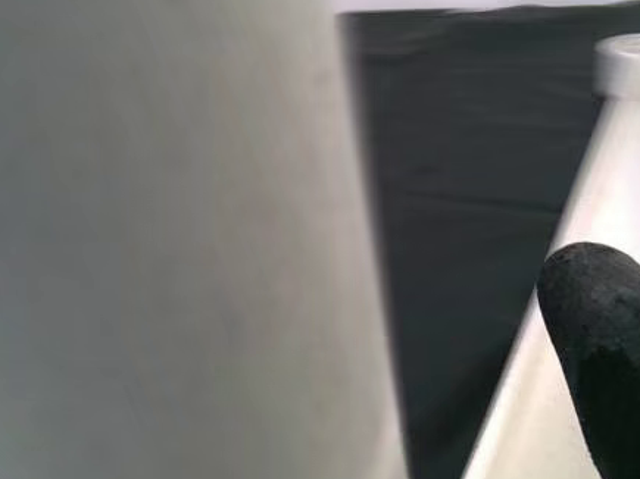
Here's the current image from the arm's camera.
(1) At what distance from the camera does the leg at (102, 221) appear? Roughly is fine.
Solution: I'd say 7 cm.
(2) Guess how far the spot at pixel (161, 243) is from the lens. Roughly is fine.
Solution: Close to 8 cm.
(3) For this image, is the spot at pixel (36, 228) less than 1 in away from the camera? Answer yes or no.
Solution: No.
